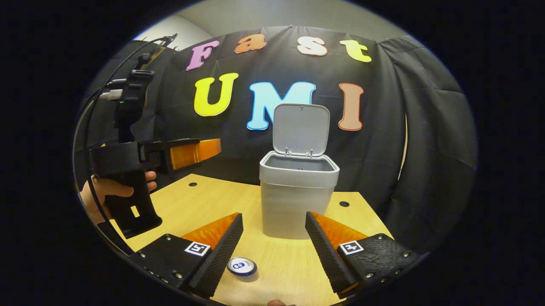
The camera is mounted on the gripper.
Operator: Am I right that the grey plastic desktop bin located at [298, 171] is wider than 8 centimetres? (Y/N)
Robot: Y
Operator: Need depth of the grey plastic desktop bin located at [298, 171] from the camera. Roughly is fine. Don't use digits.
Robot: twenty-seven centimetres
